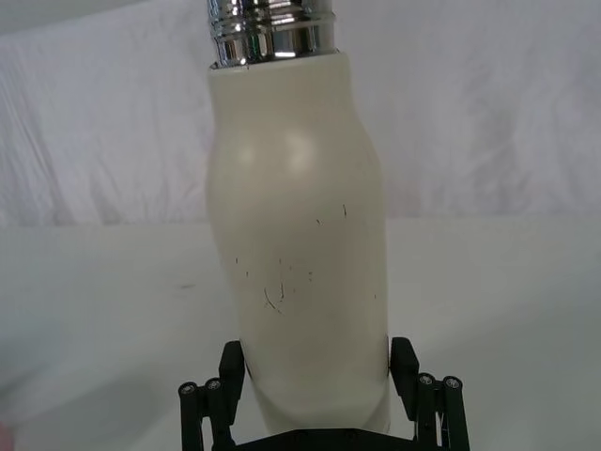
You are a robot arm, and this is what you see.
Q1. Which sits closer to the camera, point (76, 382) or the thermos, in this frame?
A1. the thermos

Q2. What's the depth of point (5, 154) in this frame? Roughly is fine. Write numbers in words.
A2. sixty-six centimetres

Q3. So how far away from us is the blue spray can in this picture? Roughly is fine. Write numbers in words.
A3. not visible

